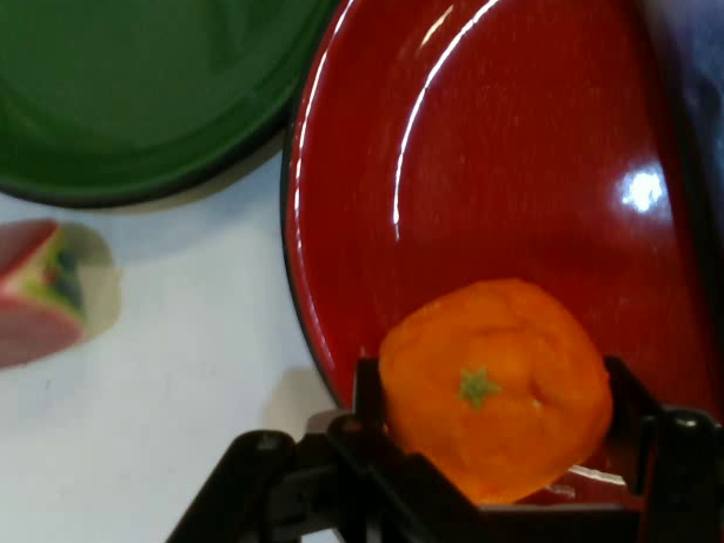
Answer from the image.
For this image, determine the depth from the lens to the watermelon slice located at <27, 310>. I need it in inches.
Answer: Close to 9 inches.
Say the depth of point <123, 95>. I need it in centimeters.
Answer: Maybe 28 centimeters.
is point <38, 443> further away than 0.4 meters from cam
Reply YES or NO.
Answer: NO
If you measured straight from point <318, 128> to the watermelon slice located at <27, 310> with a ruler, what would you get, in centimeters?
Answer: Looks like 11 centimeters.
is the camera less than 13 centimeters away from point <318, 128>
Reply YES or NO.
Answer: NO
